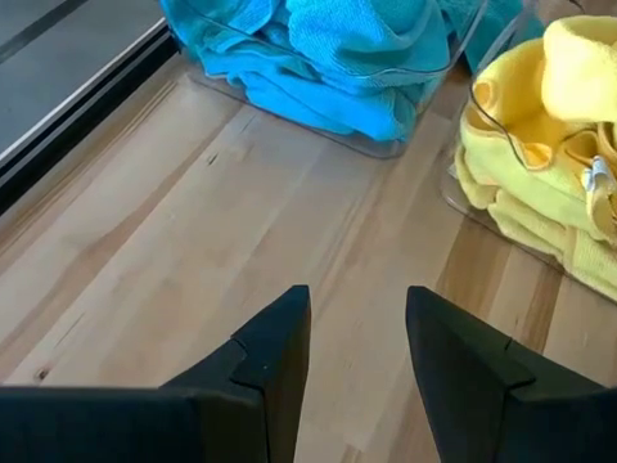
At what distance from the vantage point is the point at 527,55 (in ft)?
0.931

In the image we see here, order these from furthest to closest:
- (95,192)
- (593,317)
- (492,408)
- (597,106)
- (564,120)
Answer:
(95,192)
(593,317)
(564,120)
(597,106)
(492,408)

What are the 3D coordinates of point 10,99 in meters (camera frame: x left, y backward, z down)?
(1.043, -1.495, -0.462)

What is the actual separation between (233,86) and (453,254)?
0.257 metres

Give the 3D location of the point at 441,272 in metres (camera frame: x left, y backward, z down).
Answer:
(-0.104, -0.319, 0.032)

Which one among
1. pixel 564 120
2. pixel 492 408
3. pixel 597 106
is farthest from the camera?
pixel 564 120

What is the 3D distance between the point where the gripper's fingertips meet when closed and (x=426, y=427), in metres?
0.199

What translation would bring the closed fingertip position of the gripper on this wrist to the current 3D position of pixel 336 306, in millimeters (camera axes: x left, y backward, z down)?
(-6, -194, 35)

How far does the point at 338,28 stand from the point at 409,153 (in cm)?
13.6

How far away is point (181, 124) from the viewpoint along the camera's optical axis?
38.1 centimetres

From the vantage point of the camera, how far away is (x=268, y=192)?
1.144 ft

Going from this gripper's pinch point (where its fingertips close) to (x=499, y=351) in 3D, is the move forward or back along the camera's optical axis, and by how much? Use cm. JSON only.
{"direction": "back", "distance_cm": 4.1}

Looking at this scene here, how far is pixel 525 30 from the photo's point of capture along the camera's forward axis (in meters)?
0.410

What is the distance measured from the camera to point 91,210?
0.334m

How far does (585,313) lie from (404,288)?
141 mm

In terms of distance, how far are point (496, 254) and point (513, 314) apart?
1.99 inches

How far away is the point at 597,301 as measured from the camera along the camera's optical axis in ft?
1.023

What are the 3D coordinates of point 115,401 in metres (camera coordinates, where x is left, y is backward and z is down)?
(0.016, -0.036, 0.014)

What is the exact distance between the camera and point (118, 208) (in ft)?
1.101

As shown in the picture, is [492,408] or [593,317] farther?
[593,317]

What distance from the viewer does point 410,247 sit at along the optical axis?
1.078 ft

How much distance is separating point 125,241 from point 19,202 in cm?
9.4

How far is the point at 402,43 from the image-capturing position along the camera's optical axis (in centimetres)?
29.5

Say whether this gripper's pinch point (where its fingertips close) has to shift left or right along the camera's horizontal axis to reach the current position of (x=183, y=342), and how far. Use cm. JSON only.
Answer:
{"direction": "left", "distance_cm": 10.0}

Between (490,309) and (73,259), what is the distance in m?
0.313

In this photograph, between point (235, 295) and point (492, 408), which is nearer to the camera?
point (492, 408)

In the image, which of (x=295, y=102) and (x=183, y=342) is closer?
(x=183, y=342)
